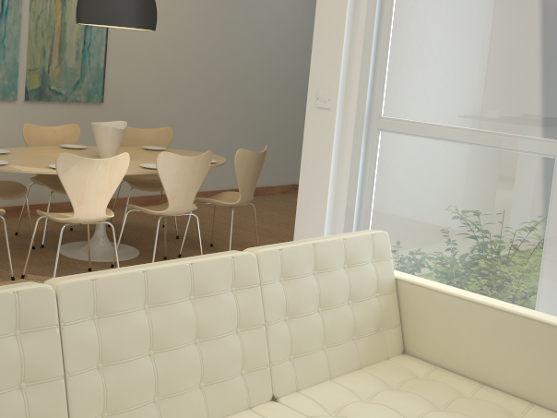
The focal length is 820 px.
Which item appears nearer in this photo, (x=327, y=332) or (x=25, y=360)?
(x=25, y=360)

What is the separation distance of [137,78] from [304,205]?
10.3ft

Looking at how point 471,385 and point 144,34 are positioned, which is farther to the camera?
point 144,34

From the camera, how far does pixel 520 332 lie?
3.01 metres

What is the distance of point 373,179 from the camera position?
206 inches

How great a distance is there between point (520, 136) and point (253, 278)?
2389 mm

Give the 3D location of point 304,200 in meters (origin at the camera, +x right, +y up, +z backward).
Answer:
(0.17, 0.06, -5.44)

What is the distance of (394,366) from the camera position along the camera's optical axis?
3187 millimetres

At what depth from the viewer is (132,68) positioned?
7781 mm

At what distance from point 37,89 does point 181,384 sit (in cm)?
516

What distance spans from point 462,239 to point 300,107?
513cm

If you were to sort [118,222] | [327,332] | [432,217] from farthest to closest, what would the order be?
1. [118,222]
2. [432,217]
3. [327,332]

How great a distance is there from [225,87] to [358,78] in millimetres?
3756

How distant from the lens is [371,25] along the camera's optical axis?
16.7ft

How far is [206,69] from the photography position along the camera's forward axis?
27.9 feet

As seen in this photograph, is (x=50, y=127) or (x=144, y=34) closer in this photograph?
(x=50, y=127)

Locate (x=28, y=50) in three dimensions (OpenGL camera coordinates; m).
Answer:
(-2.16, 1.36, -6.90)

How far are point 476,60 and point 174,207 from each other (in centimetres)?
224

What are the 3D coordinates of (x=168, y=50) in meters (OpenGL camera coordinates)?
(-1.10, 1.59, -8.07)

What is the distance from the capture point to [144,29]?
581 cm

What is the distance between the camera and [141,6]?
5.75 metres

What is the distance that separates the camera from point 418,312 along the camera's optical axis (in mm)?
3292

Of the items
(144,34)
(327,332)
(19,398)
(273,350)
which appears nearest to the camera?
(19,398)
